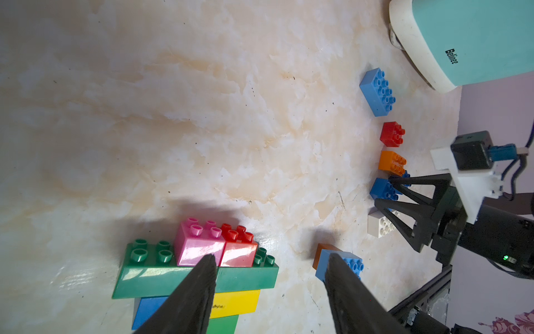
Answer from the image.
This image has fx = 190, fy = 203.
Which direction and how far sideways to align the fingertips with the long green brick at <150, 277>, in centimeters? left by 8
